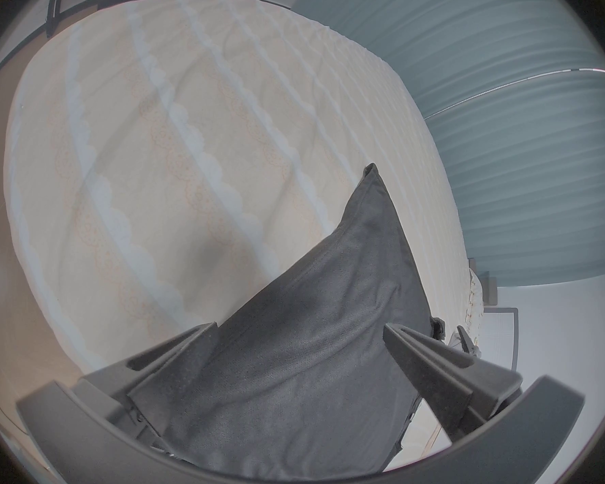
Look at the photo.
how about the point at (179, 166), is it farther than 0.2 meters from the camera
No
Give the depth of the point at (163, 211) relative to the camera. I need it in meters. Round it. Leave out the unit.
0.10
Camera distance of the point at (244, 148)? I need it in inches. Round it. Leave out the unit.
5
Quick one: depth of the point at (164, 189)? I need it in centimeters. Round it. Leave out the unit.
10
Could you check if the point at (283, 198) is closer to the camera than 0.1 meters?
No
